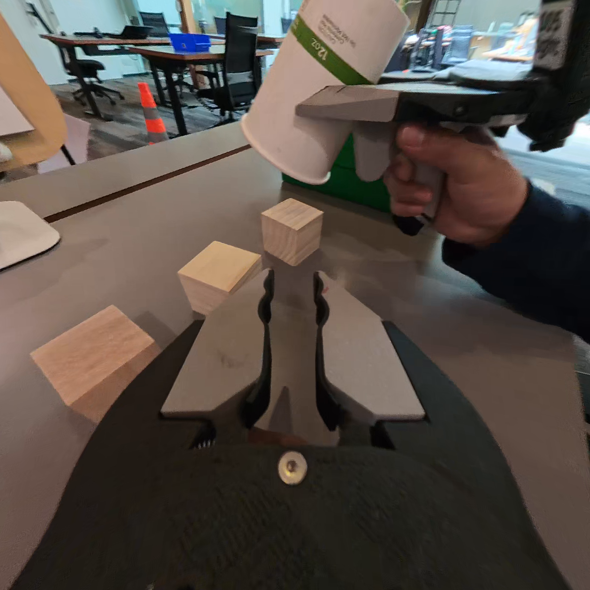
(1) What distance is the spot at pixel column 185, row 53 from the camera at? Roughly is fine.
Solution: approx. 208 cm
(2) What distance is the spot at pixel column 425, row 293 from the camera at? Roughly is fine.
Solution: approx. 27 cm
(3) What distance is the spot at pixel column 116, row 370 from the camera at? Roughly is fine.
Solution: approx. 14 cm
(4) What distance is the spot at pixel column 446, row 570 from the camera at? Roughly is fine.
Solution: approx. 4 cm
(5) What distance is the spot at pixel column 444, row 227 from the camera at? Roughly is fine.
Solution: approx. 23 cm
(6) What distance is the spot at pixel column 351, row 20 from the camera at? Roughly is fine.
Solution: approx. 15 cm
